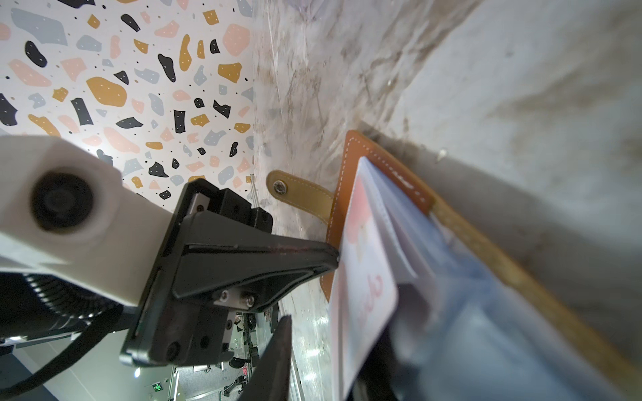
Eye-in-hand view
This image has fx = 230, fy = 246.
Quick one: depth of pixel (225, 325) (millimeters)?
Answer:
143
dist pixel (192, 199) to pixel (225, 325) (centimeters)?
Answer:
8.0
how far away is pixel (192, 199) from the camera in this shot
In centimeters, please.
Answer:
15.0
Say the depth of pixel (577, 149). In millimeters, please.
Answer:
40
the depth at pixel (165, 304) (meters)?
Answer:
0.108
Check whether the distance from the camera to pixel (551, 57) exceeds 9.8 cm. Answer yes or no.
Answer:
no
